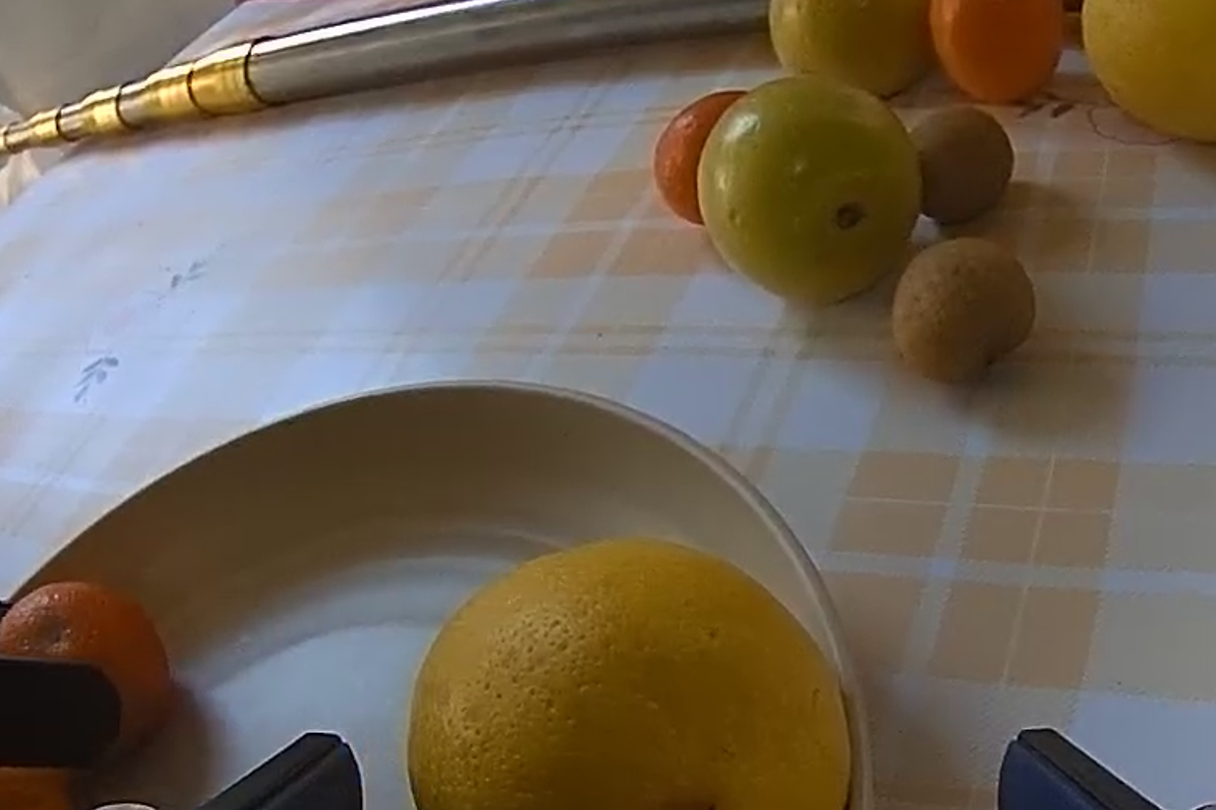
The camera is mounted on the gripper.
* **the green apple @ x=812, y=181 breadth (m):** 0.05
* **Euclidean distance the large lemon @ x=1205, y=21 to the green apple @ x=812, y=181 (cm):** 11
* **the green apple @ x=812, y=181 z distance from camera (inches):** 11
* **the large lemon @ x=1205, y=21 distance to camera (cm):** 26
